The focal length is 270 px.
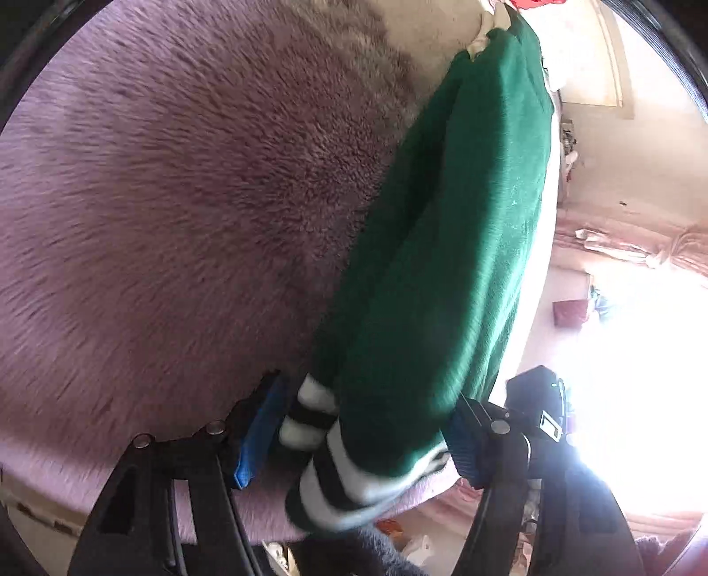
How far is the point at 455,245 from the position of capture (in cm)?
9.5

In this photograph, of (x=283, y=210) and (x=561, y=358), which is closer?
(x=283, y=210)

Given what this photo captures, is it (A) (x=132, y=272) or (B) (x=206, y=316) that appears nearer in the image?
(A) (x=132, y=272)

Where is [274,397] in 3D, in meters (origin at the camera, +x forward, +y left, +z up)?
(0.093, 0.030, -0.036)

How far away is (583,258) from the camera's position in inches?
45.34

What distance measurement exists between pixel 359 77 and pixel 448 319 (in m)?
0.13

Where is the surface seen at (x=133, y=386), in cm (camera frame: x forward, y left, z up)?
(7.1, 8.2, -3.2)

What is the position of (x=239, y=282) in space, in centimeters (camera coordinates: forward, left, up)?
(9.6, 4.4, 0.7)

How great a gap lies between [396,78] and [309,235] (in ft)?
0.39

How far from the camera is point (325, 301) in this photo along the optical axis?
0.421 ft

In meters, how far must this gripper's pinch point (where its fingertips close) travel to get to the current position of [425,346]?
0.05

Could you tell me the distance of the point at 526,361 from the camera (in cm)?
123.8

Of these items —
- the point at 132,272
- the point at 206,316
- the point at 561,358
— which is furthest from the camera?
the point at 561,358

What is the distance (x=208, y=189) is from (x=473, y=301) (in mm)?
103

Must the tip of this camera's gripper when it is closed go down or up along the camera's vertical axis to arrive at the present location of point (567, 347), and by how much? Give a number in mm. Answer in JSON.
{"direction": "down", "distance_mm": 219}

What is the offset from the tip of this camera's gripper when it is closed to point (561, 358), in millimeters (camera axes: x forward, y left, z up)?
(983, -1095, -273)

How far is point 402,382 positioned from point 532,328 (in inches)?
61.28

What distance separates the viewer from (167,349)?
0.08 metres

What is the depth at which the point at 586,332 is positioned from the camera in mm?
1076

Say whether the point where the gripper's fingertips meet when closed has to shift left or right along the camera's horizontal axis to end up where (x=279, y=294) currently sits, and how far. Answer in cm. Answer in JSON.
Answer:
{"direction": "left", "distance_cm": 3.2}

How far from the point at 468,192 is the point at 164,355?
0.13 meters

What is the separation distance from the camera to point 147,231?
0.220ft

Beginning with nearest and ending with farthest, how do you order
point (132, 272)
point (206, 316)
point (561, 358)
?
point (132, 272) < point (206, 316) < point (561, 358)

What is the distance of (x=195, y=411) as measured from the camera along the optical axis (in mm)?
91

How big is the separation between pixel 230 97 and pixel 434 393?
133 mm

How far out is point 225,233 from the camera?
0.09 m

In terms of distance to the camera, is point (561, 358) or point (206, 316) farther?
point (561, 358)
